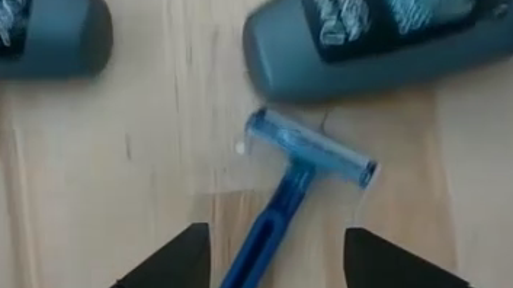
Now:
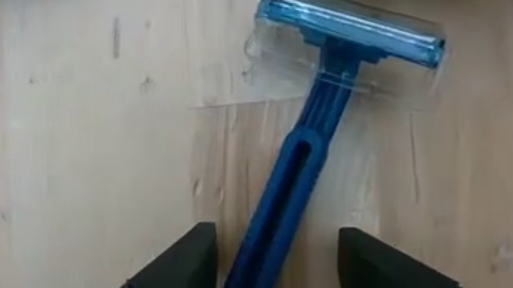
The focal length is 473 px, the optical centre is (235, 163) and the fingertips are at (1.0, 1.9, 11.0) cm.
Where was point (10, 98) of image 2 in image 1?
[52, 187]
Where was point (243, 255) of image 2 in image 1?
out of view
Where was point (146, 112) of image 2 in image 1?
[152, 199]
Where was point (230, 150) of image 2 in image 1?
[216, 227]
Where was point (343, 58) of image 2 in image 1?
[298, 165]
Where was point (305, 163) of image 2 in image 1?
[270, 236]
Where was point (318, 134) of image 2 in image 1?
[282, 215]
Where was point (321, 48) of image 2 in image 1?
[289, 156]
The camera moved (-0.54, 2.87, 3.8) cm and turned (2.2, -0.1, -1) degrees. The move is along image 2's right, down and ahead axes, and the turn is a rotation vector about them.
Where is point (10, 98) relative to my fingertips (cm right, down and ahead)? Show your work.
Same point in image 1: (52, 187)
Lens distortion: small
Without the rotation = (52, 187) rotated by (-2.2, 0.1, 1) degrees = (52, 202)
Disparity in y = 202 − 98 = 104 px
Pixels from centre = 202 − 163 = 39 px
Depth = (focal length × move down − pixels from centre × move ahead) ÷ disparity = (473 × 2.87 − 39 × 3.8) ÷ 104 = (1357.51 − 148.2) ÷ 104 = 1209.31 ÷ 104 = 11.6 cm
Right of the camera = (x − centre x) × depth ÷ focal length = (10 − 235) × 11.6 ÷ 473 = -5.5 cm
Down from the camera = (y − centre y) × depth ÷ focal length = (98 − 163) × 11.6 ÷ 473 = -1.6 cm
Offset = (right, down, depth) − fingertips = (-5.5, -1.6, 11.6) − (1.0, 1.9, 11.0) = (-6.5, -3.5, 0.6) cm
If I closed now, would that point be between the fingertips? no
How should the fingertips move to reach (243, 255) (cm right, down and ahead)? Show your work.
Same point in image 1: out of view, so can't triangulate
Depth ≈ 10.0 cm
Right of the camera = (x − centre x) × depth ÷ focal length = (243 − 235) × 10.0 ÷ 473 = 0.2 cm
Down from the camera = (y − centre y) × depth ÷ focal length = (255 − 163) × 10.0 ÷ 473 = 1.9 cm
Offset = (right, down, depth) − fingertips = (0.2, 1.9, 10.0) − (1.0, 1.9, 11.0) = (-0.8, 0.0, -1.0) cm
If I closed now, would that point be between the fingertips? yes
